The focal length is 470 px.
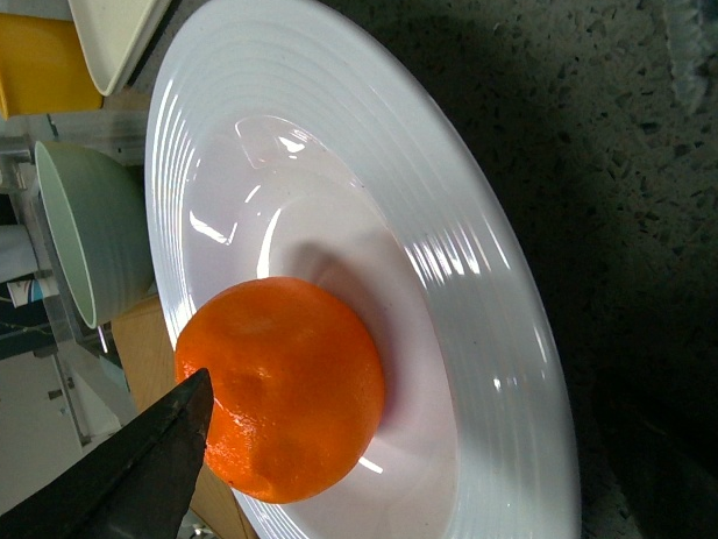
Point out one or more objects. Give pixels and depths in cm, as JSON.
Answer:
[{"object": "orange", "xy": [291, 389], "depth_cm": 13.0}]

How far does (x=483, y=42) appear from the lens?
107mm

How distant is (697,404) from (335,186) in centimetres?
11.0

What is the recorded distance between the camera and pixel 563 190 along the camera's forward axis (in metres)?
0.101

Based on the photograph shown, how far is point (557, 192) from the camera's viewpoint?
0.102 metres

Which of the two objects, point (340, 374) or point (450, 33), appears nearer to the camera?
point (450, 33)

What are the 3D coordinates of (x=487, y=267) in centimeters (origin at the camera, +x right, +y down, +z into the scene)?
(2.2, 0.0, 8.1)

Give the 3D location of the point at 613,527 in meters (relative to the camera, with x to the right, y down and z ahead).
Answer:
(0.062, 0.063, 0.112)

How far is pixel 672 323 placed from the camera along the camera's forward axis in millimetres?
91

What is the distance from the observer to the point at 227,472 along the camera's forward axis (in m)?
0.138

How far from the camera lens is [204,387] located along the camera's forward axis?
94 millimetres

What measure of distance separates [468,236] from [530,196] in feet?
0.112

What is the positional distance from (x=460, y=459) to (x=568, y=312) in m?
0.042

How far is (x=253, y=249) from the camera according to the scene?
0.682ft

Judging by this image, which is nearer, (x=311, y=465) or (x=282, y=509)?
(x=311, y=465)

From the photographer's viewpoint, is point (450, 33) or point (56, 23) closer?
point (450, 33)

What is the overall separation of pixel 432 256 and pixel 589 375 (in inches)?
1.97

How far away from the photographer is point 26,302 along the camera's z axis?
4.209 ft
